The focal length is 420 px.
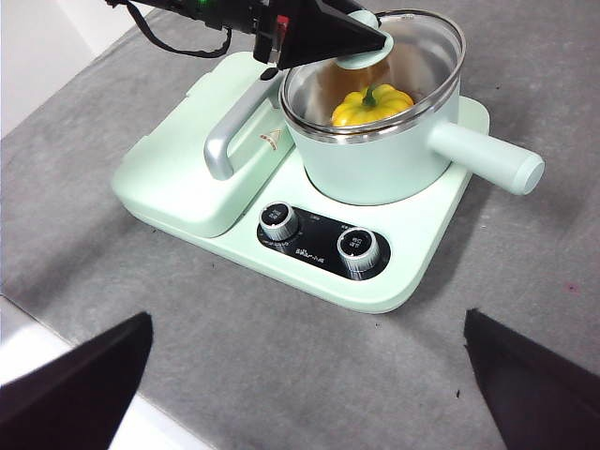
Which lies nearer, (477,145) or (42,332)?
(477,145)

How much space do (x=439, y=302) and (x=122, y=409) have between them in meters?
0.315

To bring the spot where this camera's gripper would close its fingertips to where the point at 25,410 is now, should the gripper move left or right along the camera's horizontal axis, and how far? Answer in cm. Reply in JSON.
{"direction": "left", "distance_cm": 5.1}

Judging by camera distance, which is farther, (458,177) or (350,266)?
(458,177)

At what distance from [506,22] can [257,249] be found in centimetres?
47.7

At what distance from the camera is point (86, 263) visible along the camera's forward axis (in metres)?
0.529

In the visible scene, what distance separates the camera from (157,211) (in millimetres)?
432

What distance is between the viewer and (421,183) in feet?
1.234

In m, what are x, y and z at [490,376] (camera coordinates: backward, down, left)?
(-0.106, 0.038, -0.046)

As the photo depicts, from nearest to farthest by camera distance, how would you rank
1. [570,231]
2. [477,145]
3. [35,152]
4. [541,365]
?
[541,365]
[477,145]
[570,231]
[35,152]

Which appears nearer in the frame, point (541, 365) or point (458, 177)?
point (541, 365)

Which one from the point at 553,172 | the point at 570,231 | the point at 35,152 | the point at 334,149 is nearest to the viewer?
the point at 334,149

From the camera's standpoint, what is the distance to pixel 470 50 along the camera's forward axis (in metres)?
0.570

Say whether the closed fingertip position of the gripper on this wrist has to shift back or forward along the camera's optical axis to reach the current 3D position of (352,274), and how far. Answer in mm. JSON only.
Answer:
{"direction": "forward", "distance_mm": 229}

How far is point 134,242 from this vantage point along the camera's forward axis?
1.736ft

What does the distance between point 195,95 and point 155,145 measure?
89 millimetres

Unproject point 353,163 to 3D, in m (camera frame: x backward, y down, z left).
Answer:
(-0.347, -0.050, -0.038)

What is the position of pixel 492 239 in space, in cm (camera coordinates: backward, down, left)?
(-39.8, 1.5, -17.3)

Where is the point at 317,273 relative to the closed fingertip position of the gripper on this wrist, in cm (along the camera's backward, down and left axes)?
(-24.0, 1.3, -0.7)

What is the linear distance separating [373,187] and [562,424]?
296 mm

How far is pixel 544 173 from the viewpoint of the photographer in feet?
1.392

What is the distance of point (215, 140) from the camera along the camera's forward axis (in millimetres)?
402

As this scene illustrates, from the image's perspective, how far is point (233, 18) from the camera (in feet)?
1.056

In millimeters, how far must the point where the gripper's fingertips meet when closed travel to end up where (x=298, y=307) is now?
293

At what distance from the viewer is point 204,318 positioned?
433mm

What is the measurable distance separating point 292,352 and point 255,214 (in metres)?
0.138

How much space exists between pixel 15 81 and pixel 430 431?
0.921 meters
